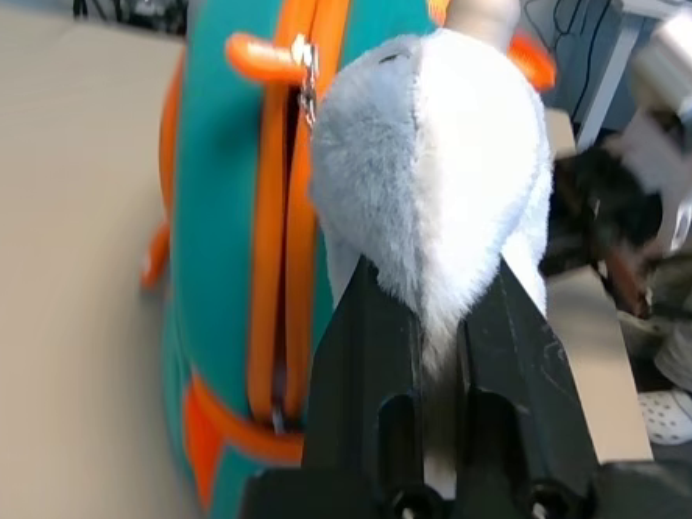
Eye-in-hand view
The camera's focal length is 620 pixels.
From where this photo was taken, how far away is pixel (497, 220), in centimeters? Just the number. 9.5
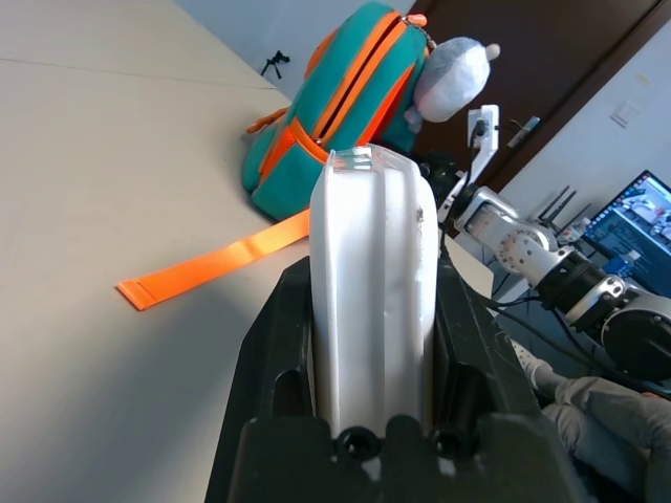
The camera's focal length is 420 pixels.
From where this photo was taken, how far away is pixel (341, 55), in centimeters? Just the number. 39.6
